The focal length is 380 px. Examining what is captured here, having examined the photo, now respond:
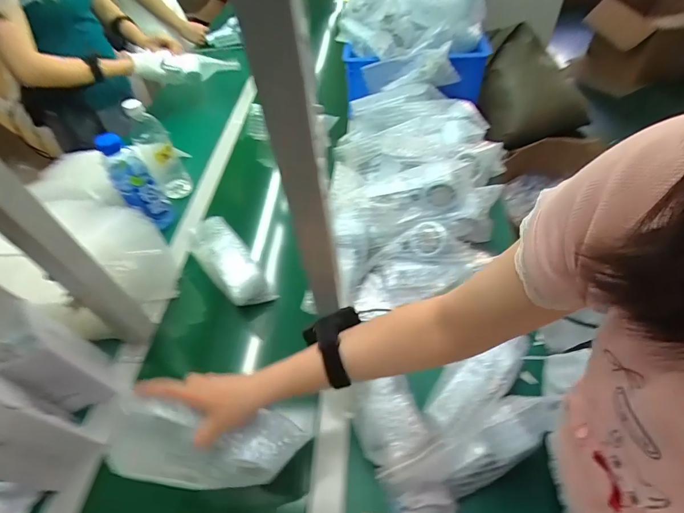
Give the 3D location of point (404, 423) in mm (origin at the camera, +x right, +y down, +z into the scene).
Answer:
(76, 204, 459)

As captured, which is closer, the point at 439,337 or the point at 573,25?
the point at 439,337

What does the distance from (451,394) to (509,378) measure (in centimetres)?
7.6

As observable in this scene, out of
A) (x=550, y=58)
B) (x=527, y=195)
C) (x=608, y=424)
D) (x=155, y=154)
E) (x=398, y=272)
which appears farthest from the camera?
(x=550, y=58)

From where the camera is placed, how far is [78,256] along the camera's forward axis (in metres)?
0.491

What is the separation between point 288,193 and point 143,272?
1.265ft

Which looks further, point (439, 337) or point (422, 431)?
point (422, 431)

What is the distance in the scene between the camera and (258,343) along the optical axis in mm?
704

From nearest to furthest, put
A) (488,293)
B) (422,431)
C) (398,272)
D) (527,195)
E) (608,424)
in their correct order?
(608,424), (488,293), (422,431), (398,272), (527,195)

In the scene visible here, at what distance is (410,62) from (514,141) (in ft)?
4.401

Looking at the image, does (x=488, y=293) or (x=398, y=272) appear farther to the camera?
(x=398, y=272)

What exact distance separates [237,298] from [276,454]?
0.275m

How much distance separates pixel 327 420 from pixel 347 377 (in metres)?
0.180

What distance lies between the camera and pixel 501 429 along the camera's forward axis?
0.448 m

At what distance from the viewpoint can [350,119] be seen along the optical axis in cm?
99.8

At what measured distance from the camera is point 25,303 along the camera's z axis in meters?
0.468

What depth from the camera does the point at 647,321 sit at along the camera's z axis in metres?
0.168

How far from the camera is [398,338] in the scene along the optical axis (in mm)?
392

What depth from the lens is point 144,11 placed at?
1273 mm

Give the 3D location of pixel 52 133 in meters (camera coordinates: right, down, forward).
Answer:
(-0.843, -0.360, 1.098)

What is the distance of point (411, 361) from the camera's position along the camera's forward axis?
39.4 centimetres

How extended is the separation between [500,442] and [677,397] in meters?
0.313

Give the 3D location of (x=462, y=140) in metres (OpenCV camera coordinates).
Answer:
(0.227, -0.218, 0.708)
